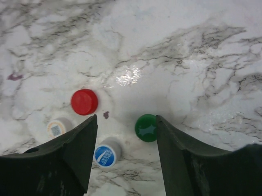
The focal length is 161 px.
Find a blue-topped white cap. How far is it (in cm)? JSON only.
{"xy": [106, 153], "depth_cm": 18.4}
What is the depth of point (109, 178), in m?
0.20
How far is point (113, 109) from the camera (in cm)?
19.3
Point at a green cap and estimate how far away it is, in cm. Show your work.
Pixel: (145, 128)
Endpoints: (145, 114), (145, 141)
Span in the image = 141 - 114 = 27 px
Actual span: about 3.0 cm
Distance = focal length * actual span / span in the image = 161 * 3.0 / 27 = 17.9 cm
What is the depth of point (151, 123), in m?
0.17
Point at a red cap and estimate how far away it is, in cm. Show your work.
Pixel: (84, 101)
Endpoints: (71, 102), (98, 102)
Span in the image = 98 - 71 = 27 px
Actual span: about 3.3 cm
Distance = focal length * actual span / span in the image = 161 * 3.3 / 27 = 19.7 cm
